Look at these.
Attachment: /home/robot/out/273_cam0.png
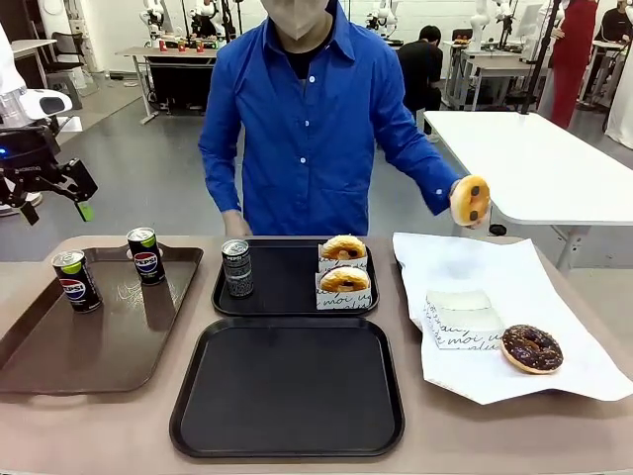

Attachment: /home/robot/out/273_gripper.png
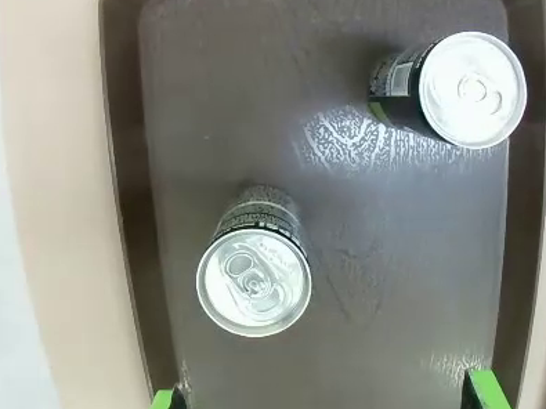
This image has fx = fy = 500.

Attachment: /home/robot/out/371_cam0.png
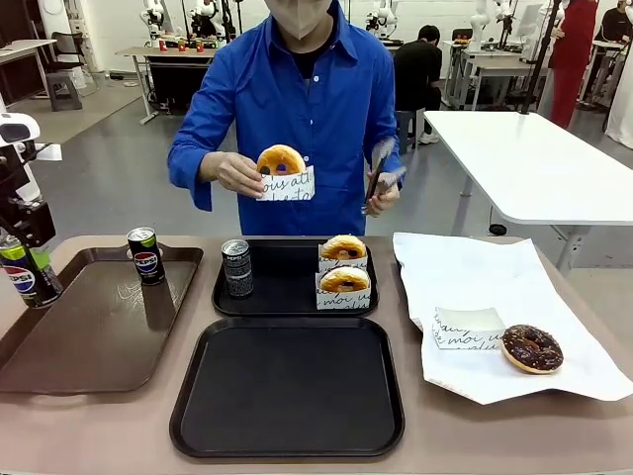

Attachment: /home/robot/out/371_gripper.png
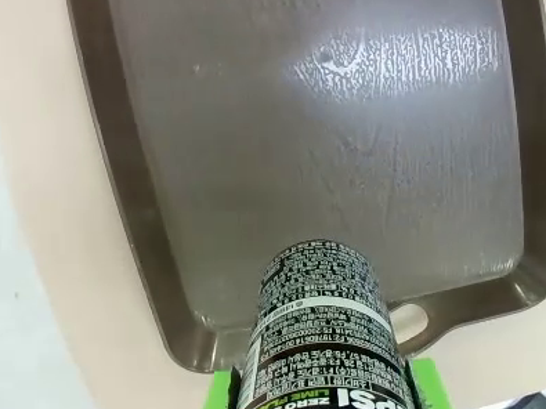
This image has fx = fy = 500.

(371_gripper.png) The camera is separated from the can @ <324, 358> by 12 centimeters.
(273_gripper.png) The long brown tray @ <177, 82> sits 31 centimeters from the camera.
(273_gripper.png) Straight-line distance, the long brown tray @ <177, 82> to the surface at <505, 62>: 20 centimeters.
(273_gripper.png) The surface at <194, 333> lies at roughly 35 centimeters from the camera.
